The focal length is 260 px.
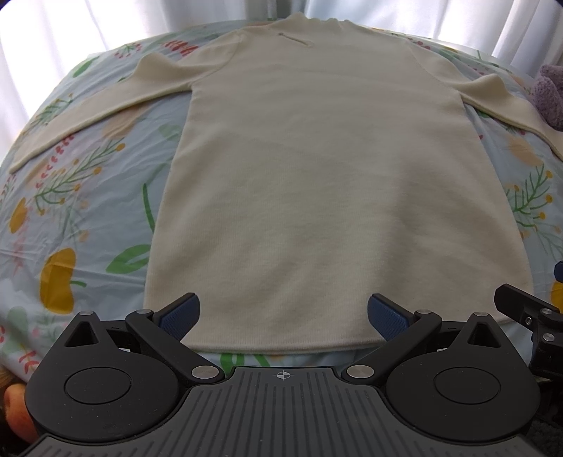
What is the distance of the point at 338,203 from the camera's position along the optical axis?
227 millimetres

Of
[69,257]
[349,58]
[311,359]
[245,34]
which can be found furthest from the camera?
[245,34]

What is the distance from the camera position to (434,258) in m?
0.202

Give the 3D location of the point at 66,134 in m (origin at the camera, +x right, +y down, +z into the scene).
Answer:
(-0.363, -0.164, 0.307)

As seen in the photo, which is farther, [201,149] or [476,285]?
[201,149]

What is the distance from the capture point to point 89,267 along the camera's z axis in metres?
0.211

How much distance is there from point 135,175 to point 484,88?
21.36 inches

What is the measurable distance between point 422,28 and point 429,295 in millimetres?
651

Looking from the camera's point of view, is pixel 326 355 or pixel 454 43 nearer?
pixel 326 355

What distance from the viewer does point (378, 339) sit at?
0.170m

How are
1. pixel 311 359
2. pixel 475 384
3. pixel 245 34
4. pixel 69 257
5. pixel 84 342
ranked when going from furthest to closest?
pixel 245 34
pixel 69 257
pixel 311 359
pixel 84 342
pixel 475 384

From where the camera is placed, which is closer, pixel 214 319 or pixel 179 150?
pixel 214 319

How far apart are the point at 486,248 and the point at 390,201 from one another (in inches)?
4.55

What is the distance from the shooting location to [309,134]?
0.863 feet

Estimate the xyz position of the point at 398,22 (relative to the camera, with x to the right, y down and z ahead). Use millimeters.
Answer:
(283, -511, 440)

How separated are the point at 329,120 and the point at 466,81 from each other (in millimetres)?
320

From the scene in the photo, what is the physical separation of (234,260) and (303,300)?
0.207ft

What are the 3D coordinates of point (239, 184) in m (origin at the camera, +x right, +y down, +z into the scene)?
(-0.039, -0.044, 0.239)

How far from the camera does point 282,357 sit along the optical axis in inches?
6.86

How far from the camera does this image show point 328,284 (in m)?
0.196

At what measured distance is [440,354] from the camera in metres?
0.061

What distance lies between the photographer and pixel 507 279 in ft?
0.618
